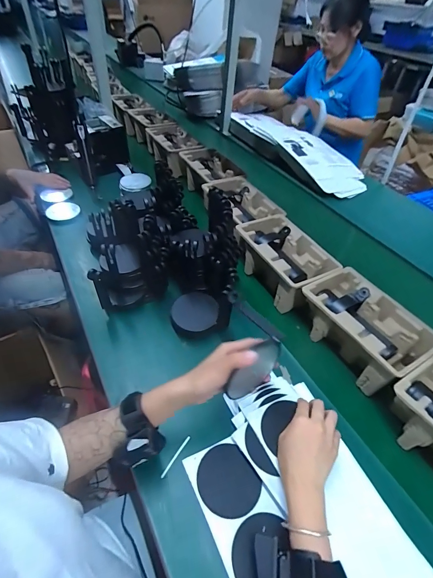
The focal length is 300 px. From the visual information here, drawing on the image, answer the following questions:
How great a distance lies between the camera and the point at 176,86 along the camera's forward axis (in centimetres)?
189.3

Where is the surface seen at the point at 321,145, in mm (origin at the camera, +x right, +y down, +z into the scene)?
(446, -613, 1302)

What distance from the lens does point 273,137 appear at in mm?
1269

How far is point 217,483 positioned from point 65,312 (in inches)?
26.84

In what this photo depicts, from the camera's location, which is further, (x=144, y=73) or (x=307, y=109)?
(x=144, y=73)

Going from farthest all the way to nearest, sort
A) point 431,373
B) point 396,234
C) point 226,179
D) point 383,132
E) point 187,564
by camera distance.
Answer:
1. point 383,132
2. point 396,234
3. point 226,179
4. point 431,373
5. point 187,564

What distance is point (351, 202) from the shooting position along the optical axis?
1.107m

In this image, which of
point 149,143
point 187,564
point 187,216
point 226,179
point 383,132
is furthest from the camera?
point 383,132

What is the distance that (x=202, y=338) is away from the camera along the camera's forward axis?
1.935 feet

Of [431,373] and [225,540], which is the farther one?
[431,373]

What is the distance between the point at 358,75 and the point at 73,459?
174.7 cm

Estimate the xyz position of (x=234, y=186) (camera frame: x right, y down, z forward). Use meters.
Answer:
(0.055, -0.314, 0.932)

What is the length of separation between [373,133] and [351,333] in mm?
1910

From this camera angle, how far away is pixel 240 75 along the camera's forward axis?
1.591 metres

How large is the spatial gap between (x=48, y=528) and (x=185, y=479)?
0.757ft

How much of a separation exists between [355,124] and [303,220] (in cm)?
56.5

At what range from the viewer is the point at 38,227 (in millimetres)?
1118

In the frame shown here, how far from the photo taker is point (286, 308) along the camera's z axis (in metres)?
0.679

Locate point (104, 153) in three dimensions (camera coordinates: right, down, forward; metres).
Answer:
(-0.385, -0.464, 1.022)

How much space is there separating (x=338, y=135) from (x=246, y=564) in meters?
1.633

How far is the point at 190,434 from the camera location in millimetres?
487

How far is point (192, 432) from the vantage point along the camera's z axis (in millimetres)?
489

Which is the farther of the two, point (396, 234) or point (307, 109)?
point (307, 109)
